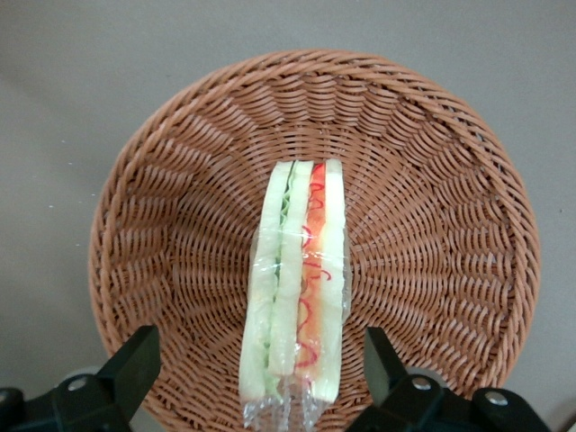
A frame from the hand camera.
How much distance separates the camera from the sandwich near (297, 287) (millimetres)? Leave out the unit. 183
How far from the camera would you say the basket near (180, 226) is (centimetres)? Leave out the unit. 26.8
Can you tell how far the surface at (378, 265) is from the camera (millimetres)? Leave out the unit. 268
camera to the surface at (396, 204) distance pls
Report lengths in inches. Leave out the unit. 10.3
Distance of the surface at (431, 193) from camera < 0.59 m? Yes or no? Yes
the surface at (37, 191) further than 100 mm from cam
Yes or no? Yes
